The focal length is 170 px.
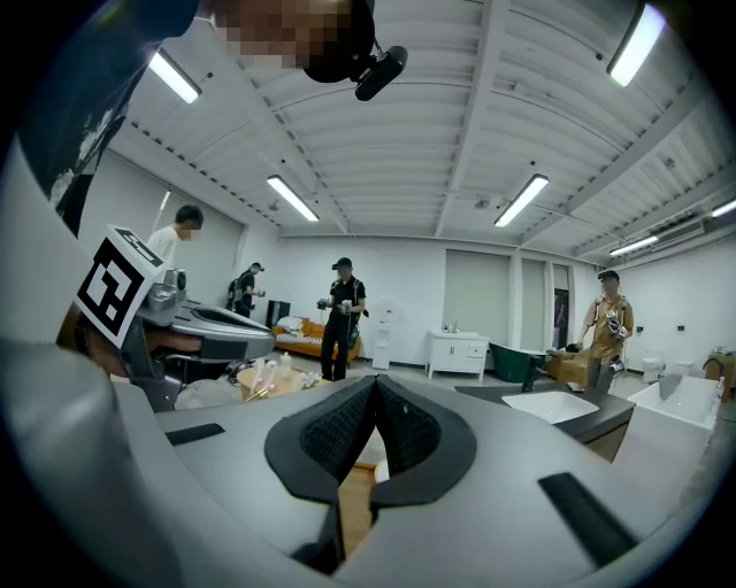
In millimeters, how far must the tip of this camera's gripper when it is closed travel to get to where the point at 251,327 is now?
134

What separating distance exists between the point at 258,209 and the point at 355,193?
231.7 centimetres

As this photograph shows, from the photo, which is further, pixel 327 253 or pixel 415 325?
pixel 327 253

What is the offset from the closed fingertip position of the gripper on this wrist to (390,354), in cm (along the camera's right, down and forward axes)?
(28.7, 112.7, 322.5)

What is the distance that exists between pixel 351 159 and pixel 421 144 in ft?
2.814

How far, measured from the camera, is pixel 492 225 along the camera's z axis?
111.41 inches

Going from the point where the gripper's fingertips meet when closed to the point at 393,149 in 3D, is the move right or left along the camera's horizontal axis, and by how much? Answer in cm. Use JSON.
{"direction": "right", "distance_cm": 20.4}

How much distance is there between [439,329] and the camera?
10.629ft

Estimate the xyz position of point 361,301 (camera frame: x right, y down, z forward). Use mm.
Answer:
(-178, 85, 2133)

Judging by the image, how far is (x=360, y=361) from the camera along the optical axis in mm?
3343

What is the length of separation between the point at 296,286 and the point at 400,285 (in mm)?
2370

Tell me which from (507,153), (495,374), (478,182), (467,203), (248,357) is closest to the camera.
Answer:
(248,357)

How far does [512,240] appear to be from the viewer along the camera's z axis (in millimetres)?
3004

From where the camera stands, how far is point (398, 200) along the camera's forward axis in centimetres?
260.5

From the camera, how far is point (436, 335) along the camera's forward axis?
111.18 inches

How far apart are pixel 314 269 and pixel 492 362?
166.37 inches

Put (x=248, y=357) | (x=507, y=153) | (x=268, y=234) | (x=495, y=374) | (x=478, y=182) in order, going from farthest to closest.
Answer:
(x=268, y=234) → (x=495, y=374) → (x=478, y=182) → (x=507, y=153) → (x=248, y=357)

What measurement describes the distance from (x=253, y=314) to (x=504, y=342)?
214.92 inches

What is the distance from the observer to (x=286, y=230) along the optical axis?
3948 mm

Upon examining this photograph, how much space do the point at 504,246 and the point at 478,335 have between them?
201.8 centimetres

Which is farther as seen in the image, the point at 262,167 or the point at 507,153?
the point at 262,167

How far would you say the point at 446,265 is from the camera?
3.439 m

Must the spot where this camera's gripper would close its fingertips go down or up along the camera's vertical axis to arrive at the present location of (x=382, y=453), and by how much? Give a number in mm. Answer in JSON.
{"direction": "down", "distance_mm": 1158}

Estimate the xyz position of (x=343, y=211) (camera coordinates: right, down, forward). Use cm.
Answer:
(-63.1, -159.1, 313.7)

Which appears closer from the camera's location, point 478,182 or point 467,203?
point 478,182

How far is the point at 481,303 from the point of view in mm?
3262

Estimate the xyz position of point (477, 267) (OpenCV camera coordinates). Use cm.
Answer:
(213.6, -58.2, 335.4)
